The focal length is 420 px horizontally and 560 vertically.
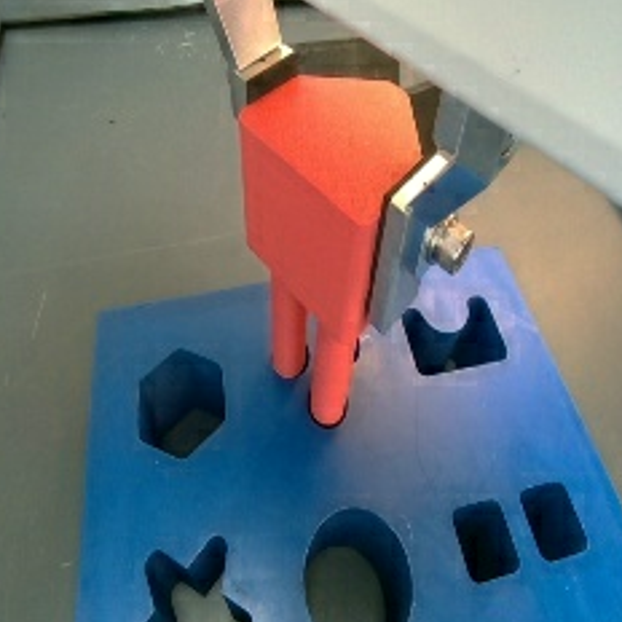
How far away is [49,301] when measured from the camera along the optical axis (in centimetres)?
27.3

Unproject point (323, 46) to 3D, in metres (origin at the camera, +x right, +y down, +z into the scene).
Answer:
(0.011, -0.175, 0.373)

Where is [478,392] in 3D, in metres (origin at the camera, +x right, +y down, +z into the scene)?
(0.082, 0.030, 0.208)

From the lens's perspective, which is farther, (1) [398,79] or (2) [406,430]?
(1) [398,79]

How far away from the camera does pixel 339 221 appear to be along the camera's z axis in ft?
0.373

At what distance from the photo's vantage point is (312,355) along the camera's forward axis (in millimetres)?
211

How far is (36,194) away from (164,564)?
0.253 m

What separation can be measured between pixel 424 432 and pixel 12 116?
390 millimetres

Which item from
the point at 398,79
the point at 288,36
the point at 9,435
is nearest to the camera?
the point at 9,435

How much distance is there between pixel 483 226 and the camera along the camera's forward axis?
0.334 m

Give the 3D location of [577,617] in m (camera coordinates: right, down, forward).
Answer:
(0.105, 0.090, 0.164)

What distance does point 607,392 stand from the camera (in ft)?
0.891

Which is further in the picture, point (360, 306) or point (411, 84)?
point (411, 84)

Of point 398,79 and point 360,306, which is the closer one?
point 360,306

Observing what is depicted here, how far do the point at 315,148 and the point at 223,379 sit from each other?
0.351ft

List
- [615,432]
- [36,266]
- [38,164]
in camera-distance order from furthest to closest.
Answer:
[38,164], [36,266], [615,432]

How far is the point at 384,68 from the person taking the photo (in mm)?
388

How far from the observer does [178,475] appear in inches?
7.00

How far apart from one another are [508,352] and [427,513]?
0.270ft

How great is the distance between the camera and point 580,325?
29.6cm

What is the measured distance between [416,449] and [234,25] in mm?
148

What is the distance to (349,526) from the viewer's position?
0.192m

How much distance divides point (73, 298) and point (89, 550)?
156 mm
